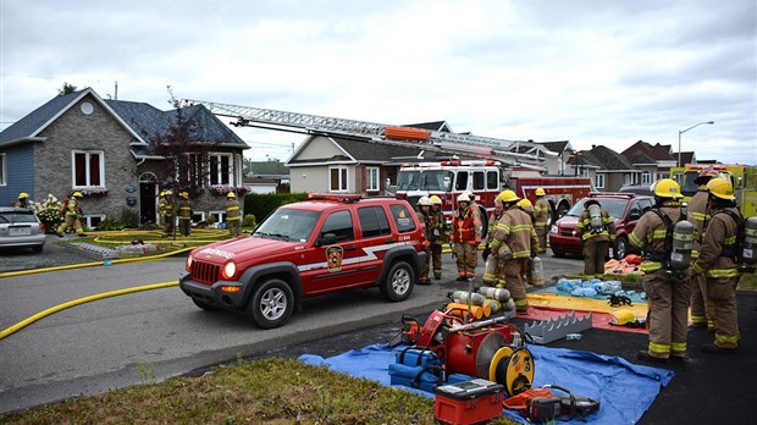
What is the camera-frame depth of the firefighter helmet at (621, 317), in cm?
860.2
